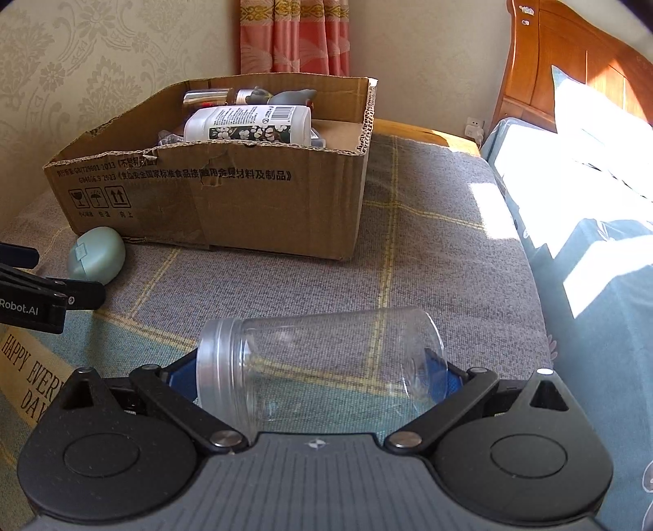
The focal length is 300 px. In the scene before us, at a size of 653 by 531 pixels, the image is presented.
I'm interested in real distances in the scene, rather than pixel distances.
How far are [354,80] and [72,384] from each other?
373mm

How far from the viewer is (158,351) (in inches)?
5.95

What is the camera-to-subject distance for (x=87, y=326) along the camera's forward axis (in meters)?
0.157

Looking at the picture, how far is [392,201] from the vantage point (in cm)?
24.5

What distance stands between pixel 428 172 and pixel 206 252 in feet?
0.754

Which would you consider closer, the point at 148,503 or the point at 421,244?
the point at 148,503

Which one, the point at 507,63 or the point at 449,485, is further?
the point at 507,63

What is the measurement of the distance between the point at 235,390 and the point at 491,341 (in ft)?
0.480

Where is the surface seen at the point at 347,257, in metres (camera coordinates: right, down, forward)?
(0.019, -0.014, 0.187)

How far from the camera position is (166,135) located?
0.791 ft

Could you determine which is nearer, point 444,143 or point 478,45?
point 444,143

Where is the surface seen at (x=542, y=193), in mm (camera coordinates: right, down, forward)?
(613, -234, 631)

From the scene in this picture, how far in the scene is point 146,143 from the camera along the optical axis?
11.23 inches

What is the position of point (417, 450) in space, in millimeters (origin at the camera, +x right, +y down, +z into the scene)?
(21, 35, 53)

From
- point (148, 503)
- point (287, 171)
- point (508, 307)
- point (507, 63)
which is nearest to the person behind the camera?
point (148, 503)

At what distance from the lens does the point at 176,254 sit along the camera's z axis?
0.201 m

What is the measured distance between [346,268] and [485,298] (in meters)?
0.096

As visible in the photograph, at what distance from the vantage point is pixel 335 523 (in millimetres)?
35

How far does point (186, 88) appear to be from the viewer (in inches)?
12.61

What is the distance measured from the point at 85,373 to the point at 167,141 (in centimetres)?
23.7

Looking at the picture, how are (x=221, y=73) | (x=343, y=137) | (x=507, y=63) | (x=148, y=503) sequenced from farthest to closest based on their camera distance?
1. (x=507, y=63)
2. (x=221, y=73)
3. (x=343, y=137)
4. (x=148, y=503)

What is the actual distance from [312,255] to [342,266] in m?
0.021

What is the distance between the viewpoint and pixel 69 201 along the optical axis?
7.14 inches
